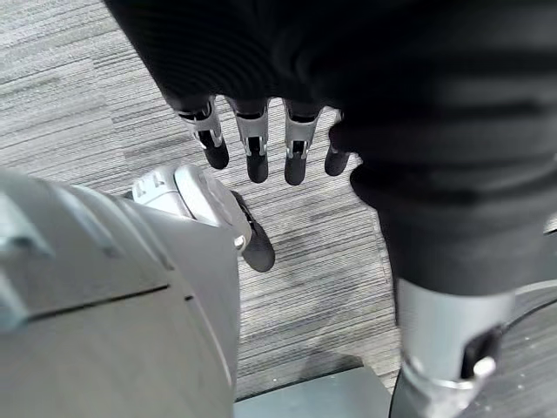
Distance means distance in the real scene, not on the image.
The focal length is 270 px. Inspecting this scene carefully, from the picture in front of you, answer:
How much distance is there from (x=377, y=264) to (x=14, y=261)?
54.7cm

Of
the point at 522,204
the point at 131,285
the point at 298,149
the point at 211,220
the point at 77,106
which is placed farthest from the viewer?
the point at 77,106

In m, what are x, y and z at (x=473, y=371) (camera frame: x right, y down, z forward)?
(0.054, 0.043, 0.079)

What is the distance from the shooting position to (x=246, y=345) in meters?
0.548

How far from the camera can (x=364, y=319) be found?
549mm

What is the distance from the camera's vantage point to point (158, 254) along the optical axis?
0.114 m

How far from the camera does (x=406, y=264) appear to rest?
2.92 inches

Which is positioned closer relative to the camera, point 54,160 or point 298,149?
point 298,149

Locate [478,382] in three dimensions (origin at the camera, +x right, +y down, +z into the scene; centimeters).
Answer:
(5.8, 4.8, 8.2)

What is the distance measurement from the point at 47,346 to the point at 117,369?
19 mm

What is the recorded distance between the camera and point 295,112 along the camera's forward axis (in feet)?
0.459

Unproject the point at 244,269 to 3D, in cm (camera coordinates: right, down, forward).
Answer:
(-8.0, 9.0, 54.0)

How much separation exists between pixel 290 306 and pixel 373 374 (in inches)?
7.70

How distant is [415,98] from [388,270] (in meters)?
0.539

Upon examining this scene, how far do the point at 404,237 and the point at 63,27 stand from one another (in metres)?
0.735

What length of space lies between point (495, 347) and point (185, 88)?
0.406ft

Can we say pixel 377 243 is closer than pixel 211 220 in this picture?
No

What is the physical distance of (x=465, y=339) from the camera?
7.6 cm

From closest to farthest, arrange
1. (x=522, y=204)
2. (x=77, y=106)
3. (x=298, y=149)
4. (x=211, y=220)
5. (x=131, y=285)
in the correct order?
(x=522, y=204) → (x=131, y=285) → (x=298, y=149) → (x=211, y=220) → (x=77, y=106)

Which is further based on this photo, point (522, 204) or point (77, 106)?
point (77, 106)

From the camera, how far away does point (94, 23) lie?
1.678 ft

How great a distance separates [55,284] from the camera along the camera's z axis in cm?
6.5

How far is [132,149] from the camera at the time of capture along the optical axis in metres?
0.523
